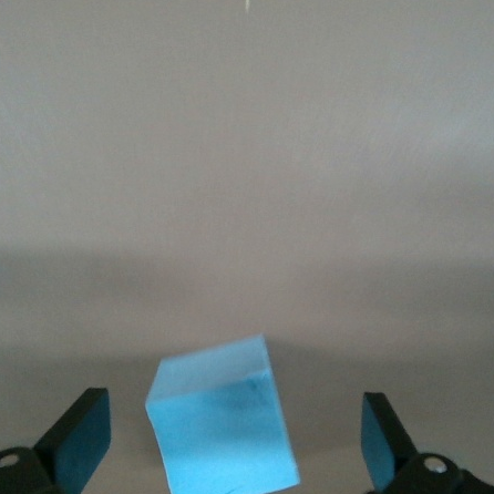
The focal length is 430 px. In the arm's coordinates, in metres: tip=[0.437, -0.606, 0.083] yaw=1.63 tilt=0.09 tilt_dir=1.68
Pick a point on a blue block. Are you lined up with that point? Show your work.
Blue block: pixel (222, 428)
Going straight down, the gripper lands at: (235, 396)
Error right in the picture ≈ -0.006 m
Error up in the picture ≈ -0.014 m
Picture right, in the arm's axes = (cos(yaw), sin(yaw)) = (cos(1.63), sin(1.63)) = (-0.059, 0.998)
Picture up, in the arm's axes = (-sin(yaw), cos(yaw)) = (-0.998, -0.059)
Move = error right × picture right + error up × picture up = -0.006 × (-0.059, 0.998) + (-0.014) × (-0.998, -0.059) = (0.014, -0.005) m
New position = tip + move = (0.437, -0.606) + (0.014, -0.005) = (0.451, -0.611) m
Length of the move = √(0.014² + (-0.005)²) = 0.015 m
Lined up (within 0.02 m)? 0.015 < 0.02, so yes
